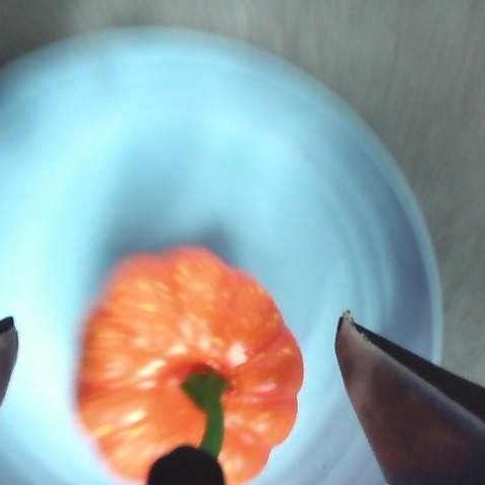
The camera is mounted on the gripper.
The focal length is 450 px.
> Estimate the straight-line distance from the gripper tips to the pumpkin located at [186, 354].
around 8mm
